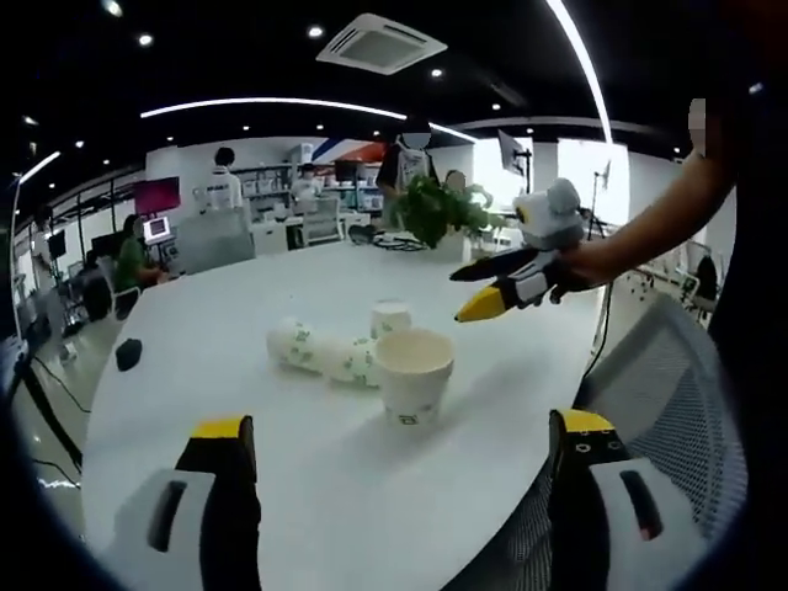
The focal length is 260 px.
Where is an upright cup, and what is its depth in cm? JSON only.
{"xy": [414, 374], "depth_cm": 20.0}
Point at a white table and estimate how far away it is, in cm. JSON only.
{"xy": [246, 296], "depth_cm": 61.6}
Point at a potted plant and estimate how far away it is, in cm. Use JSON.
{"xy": [441, 209], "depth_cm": 80.5}
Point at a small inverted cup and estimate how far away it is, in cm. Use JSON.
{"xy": [390, 318], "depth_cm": 33.3}
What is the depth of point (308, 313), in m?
0.524
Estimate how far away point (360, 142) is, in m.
5.827
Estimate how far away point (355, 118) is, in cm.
492.6
